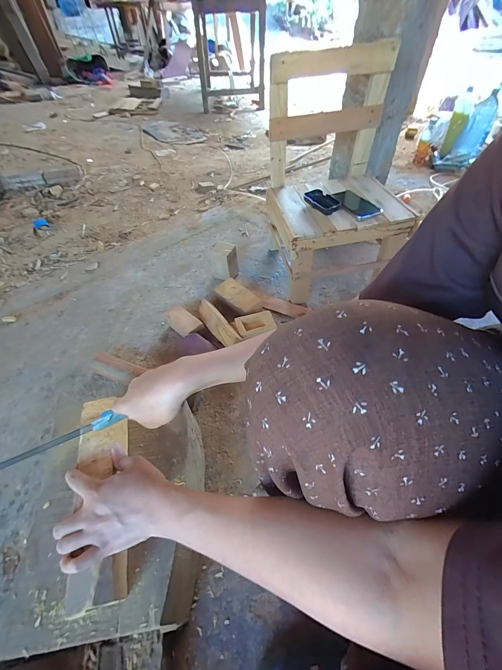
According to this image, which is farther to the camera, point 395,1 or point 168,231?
point 168,231

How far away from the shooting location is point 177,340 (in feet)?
2.585

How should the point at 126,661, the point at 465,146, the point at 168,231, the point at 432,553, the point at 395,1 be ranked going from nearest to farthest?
the point at 432,553
the point at 126,661
the point at 395,1
the point at 168,231
the point at 465,146

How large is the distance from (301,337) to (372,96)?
901mm

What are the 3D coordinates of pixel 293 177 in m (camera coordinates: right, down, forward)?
(0.226, -0.830, 1.493)

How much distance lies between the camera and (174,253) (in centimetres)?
106.9

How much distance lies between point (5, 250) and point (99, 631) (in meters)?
1.359

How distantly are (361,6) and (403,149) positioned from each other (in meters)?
1.204

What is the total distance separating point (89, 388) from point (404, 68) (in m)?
1.177

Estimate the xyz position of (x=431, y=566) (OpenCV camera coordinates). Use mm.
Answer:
(94, 119, 147)

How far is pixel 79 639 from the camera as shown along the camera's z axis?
308 mm

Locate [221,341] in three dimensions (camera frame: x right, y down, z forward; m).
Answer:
(-0.075, 0.016, 0.728)

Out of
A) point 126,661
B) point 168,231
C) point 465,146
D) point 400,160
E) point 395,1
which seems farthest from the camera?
point 400,160

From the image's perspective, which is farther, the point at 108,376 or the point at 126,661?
the point at 108,376

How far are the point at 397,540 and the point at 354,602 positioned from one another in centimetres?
4.3

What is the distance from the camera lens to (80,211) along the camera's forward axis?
4.490 feet

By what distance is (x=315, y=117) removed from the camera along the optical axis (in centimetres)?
73.4

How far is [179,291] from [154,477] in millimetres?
683

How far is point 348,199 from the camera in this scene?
0.836m

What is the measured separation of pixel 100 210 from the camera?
1.382 metres

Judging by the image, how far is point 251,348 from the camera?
33.5cm

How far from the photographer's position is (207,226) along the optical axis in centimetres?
118.5

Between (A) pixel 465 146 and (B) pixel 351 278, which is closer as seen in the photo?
(B) pixel 351 278
